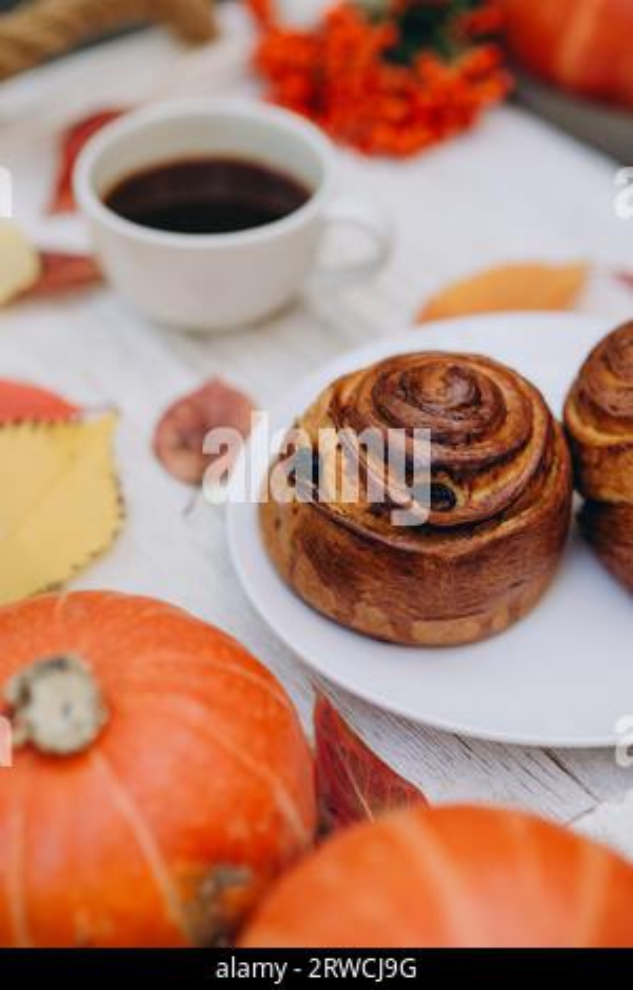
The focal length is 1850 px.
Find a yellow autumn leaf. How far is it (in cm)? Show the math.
Position in the image: (509, 290)
Edge pixels: (423, 307), (585, 277)
Apparent size = sqrt((585 - 423)^2 + (307 - 277)^2) = 165 px
Actual size: about 6.0 cm
Distance = focal length * actual size / apparent size = 1850 * 6.0 / 165 = 67.3 cm
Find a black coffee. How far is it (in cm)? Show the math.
Position in the image: (207, 197)
Edge pixels: (104, 199), (309, 193)
Apparent size = sqrt((309 - 104)^2 + (199 - 193)^2) = 205 px
Actual size: about 7.5 cm
Distance = focal length * actual size / apparent size = 1850 * 7.5 / 205 = 67.7 cm
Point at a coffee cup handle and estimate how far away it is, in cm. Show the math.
Position in the image: (370, 235)
Edge pixels: (344, 283), (363, 203)
Apparent size = sqrt((363 - 344)^2 + (283 - 203)^2) = 82 px
Actual size: about 3.0 cm
Distance = focal length * actual size / apparent size = 1850 * 3.0 / 82 = 67.7 cm
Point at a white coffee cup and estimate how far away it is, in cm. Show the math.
Position in the image: (231, 256)
Edge pixels: (74, 188), (387, 243)
Apparent size = sqrt((387 - 74)^2 + (243 - 188)^2) = 318 px
Actual size: about 11.2 cm
Distance = focal length * actual size / apparent size = 1850 * 11.2 / 318 = 65.2 cm
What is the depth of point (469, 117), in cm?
76.8
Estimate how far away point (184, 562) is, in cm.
59.6
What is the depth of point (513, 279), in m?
0.671
